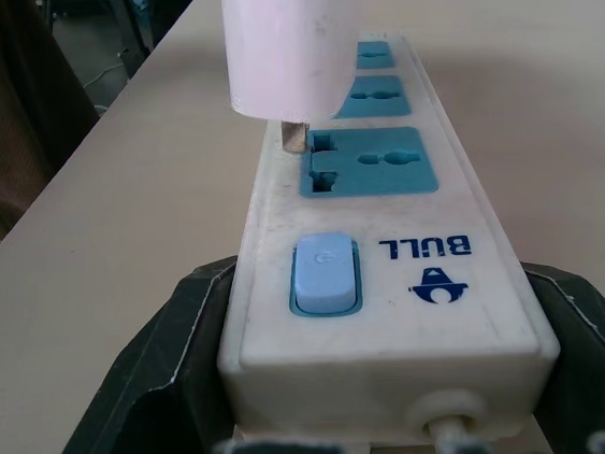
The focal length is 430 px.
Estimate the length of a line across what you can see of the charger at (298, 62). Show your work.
Physical size ≈ 2.5 cm
Edges: (227, 62), (355, 62)
Size in the image = 355 − 227 = 128 px
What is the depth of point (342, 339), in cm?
6.7
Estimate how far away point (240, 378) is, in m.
0.07
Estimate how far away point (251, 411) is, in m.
0.07
